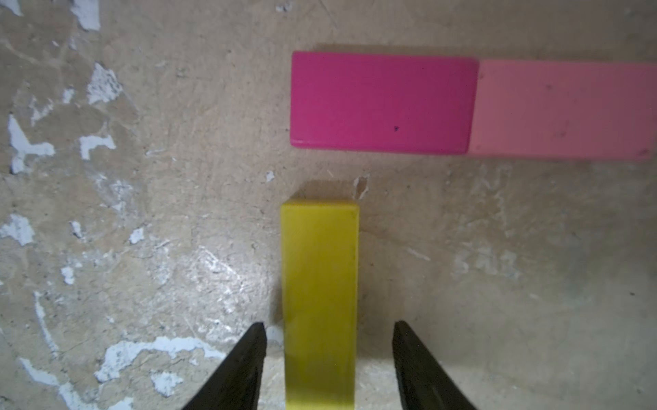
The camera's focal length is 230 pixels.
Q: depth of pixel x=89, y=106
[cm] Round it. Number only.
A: 9
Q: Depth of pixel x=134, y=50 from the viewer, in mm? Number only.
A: 91
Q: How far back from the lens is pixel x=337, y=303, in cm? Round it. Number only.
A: 9
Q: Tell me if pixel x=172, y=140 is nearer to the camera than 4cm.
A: no
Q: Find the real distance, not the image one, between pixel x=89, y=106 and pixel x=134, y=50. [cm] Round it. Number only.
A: 3
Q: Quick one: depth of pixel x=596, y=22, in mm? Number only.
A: 85
